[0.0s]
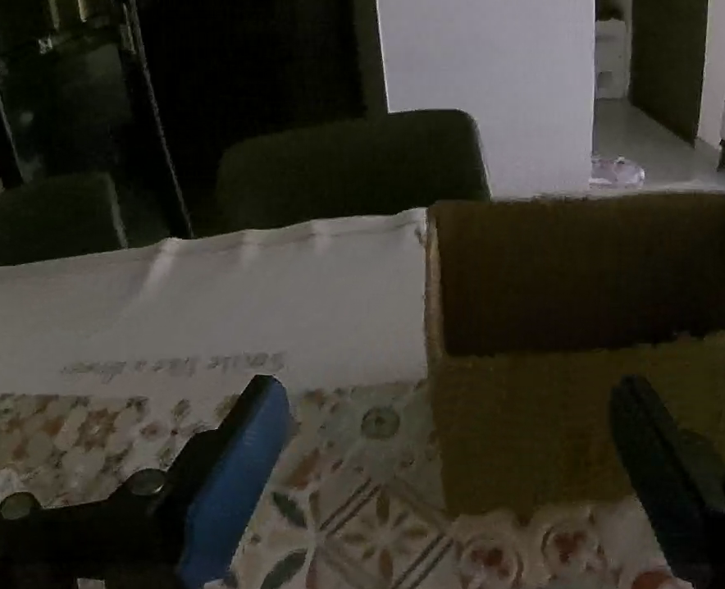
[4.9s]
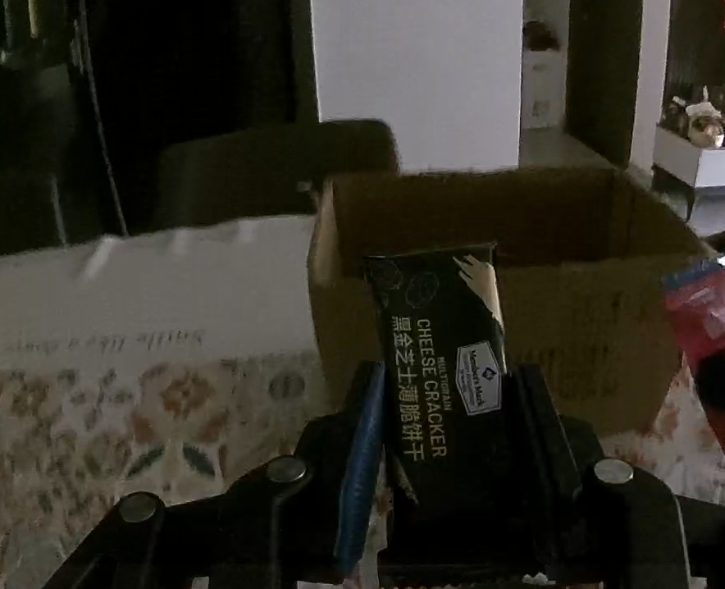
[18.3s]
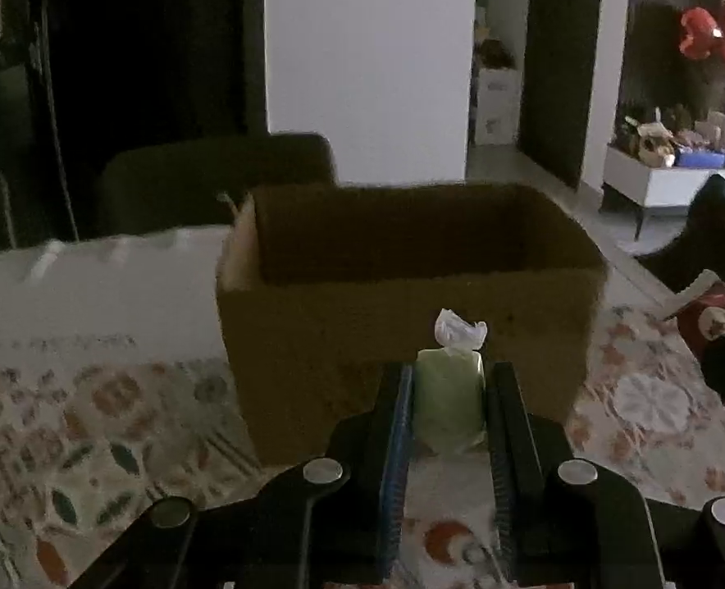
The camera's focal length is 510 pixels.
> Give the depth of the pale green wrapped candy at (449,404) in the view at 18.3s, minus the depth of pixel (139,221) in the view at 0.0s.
-156.6 centimetres
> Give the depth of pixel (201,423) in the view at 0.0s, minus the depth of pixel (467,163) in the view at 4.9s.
-105.5 centimetres
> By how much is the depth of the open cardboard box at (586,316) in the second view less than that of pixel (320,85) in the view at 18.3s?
105.9 centimetres
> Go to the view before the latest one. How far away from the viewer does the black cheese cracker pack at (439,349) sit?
About 12.4 centimetres
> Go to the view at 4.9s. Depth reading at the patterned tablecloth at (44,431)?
About 37.8 centimetres
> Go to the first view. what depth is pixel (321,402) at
About 41.4 centimetres
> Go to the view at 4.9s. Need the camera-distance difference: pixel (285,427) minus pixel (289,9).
About -82.1 centimetres
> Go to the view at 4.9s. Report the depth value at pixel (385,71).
About 129.4 centimetres
